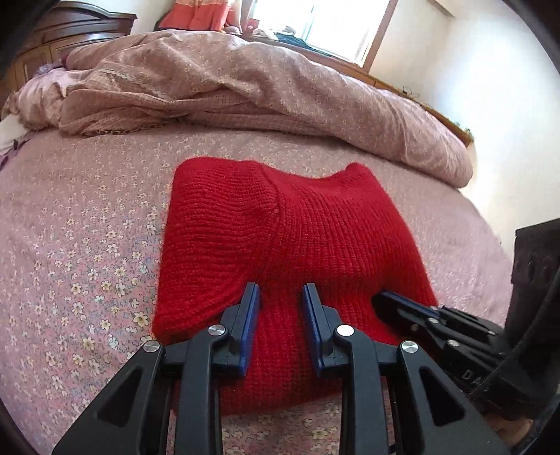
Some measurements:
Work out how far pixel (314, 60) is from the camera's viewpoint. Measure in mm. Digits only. 1529
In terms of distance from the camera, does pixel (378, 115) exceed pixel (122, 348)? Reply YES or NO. YES
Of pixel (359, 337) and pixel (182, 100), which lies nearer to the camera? pixel (359, 337)
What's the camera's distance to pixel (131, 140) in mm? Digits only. 277
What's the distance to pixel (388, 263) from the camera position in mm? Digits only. 144
